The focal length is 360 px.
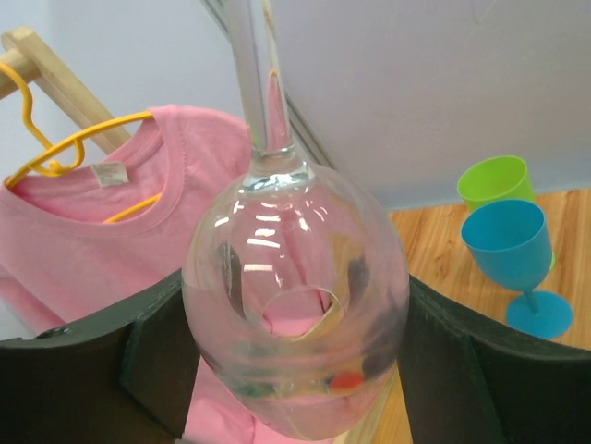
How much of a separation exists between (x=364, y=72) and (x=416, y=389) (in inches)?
25.66

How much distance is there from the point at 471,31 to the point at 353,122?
0.909ft

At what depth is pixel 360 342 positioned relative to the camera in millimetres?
102

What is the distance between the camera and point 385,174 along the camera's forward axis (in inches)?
32.23

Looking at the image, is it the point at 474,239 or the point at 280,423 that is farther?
the point at 474,239

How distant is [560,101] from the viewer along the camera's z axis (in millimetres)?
543

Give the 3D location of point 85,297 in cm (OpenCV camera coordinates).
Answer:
(-25.9, 8.6, 42.8)

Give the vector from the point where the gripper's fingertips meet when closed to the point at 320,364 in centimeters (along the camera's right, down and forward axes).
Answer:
(0.6, 2.0, -5.0)

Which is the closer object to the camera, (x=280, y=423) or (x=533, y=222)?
(x=280, y=423)

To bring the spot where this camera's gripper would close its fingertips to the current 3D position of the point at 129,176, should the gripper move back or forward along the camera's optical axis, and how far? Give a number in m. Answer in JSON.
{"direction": "forward", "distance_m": 0.220}

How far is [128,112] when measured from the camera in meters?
0.592

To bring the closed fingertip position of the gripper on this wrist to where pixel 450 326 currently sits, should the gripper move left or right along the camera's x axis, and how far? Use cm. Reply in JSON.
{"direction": "right", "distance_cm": 3.7}

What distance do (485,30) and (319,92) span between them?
1.056 feet

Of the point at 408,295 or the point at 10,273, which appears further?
the point at 10,273

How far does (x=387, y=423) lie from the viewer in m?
0.477

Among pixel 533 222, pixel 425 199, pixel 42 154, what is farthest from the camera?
pixel 425 199

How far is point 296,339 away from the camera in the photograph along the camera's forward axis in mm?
98

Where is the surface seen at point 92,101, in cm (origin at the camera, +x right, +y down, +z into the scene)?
(-20.4, -12.1, 35.0)

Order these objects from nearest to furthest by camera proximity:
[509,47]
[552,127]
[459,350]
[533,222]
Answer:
1. [459,350]
2. [533,222]
3. [509,47]
4. [552,127]

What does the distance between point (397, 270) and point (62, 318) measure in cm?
46.6

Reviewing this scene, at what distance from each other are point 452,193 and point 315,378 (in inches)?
29.42

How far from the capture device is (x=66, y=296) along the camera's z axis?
42.3 cm

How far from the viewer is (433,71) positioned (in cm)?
60.4

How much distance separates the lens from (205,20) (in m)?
0.693

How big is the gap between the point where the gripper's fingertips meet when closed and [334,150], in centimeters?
72.1

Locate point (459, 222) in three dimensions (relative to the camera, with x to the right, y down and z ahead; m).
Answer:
(0.294, -0.005, 0.669)

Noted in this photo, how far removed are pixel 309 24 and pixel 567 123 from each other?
46.0cm
